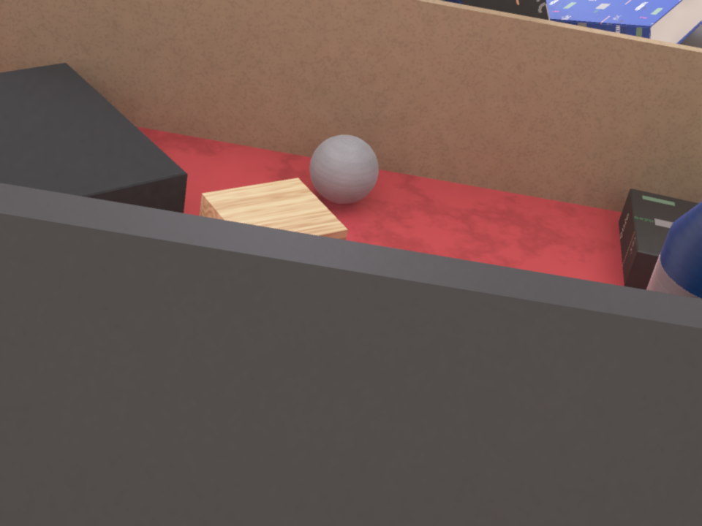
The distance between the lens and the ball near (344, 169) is 0.716 m.
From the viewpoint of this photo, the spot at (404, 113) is 0.765 m away.
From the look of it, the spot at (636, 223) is 0.731 m from the camera.
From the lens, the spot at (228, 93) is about 0.765 m away.
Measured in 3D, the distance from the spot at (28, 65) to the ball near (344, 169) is 0.219 m.
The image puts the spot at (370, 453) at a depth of 0.484 m.
